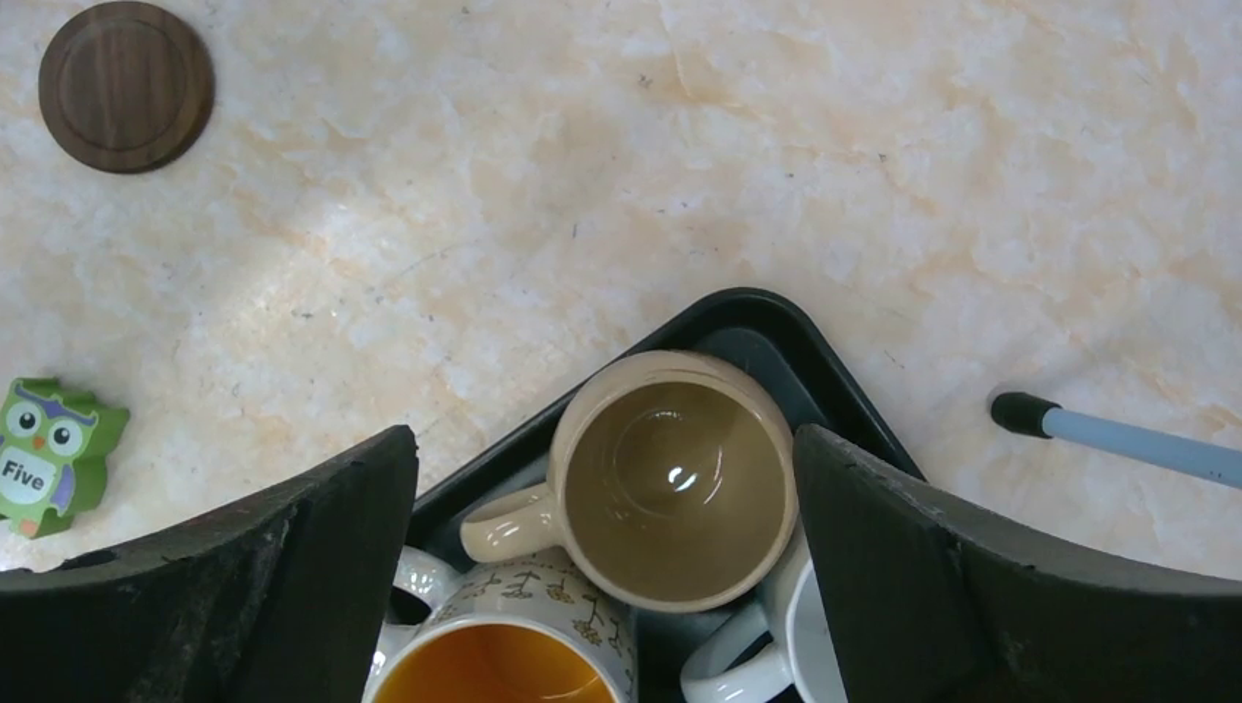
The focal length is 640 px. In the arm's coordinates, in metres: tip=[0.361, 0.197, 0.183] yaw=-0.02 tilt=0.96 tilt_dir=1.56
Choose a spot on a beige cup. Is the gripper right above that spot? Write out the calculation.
Beige cup: at (665, 498)
Going straight down, the gripper lands at: (615, 429)
Offset right in the image: about 0.024 m
Offset up in the image: about -0.034 m
Image right, in the arm's axes = (cos(yaw), sin(yaw)) = (cos(-0.02), sin(-0.02)) = (1.000, -0.020)
Image up, in the arm's axes = (-sin(yaw), cos(yaw)) = (0.020, 1.000)
Move = offset right * image right + offset up * image up = 0.024 * (1.000, -0.020) + (-0.034) * (0.020, 1.000) = (0.023, -0.034) m
Target = tip + move = (0.361, 0.197) + (0.023, -0.034) = (0.384, 0.163) m
Distance to move = sqrt(0.023^2 + (-0.034)^2) = 0.041 m
Lined up (within 0.02 m)? 0.041 >= 0.02, so no
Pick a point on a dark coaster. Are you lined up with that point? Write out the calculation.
Dark coaster: at (126, 84)
Going straight down, the gripper lands at: (615, 429)
Offset right in the image: about -0.254 m
Offset up in the image: about 0.176 m
Image right, in the arm's axes = (cos(yaw), sin(yaw)) = (cos(-0.02), sin(-0.02)) = (1.000, -0.020)
Image up, in the arm's axes = (-sin(yaw), cos(yaw)) = (0.020, 1.000)
Move = offset right * image right + offset up * image up = -0.254 * (1.000, -0.020) + 0.176 * (0.020, 1.000) = (-0.250, 0.181) m
Target = tip + move = (0.361, 0.197) + (-0.250, 0.181) = (0.111, 0.378) m
Distance to move = sqrt((-0.250)^2 + 0.181^2) = 0.309 m
Lined up (within 0.02 m)? 0.309 >= 0.02, so no
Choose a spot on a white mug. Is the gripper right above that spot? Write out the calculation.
White mug: at (796, 659)
Going straight down, the gripper lands at: (615, 429)
Offset right in the image: about 0.065 m
Offset up in the image: about -0.079 m
Image right, in the arm's axes = (cos(yaw), sin(yaw)) = (cos(-0.02), sin(-0.02)) = (1.000, -0.020)
Image up, in the arm's axes = (-sin(yaw), cos(yaw)) = (0.020, 1.000)
Move = offset right * image right + offset up * image up = 0.065 * (1.000, -0.020) + (-0.079) * (0.020, 1.000) = (0.063, -0.080) m
Target = tip + move = (0.361, 0.197) + (0.063, -0.080) = (0.424, 0.117) m
Distance to move = sqrt(0.063^2 + (-0.080)^2) = 0.102 m
Lined up (within 0.02 m)? 0.102 >= 0.02, so no
